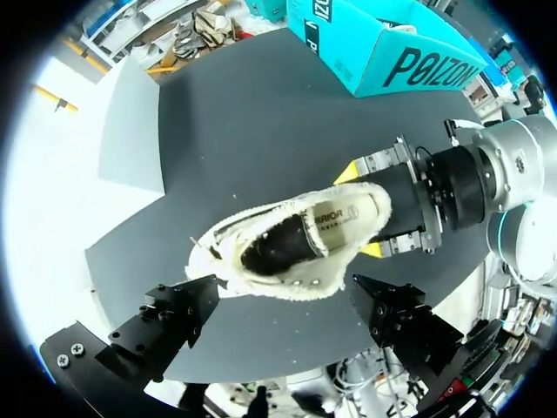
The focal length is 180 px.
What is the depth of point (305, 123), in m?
0.252
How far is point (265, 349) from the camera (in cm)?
23.6
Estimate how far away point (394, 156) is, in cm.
17.2
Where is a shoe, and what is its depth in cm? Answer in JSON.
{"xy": [289, 248], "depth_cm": 17.6}
